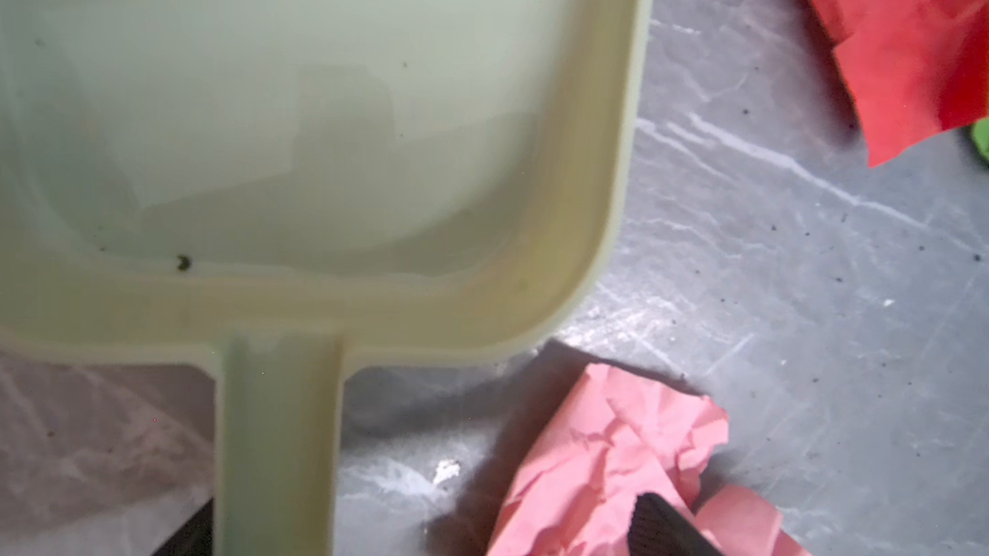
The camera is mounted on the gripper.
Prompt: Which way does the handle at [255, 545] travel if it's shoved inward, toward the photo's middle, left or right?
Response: Right.

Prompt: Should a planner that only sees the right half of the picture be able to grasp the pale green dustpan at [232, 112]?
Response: No.

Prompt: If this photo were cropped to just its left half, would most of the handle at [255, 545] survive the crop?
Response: Yes.

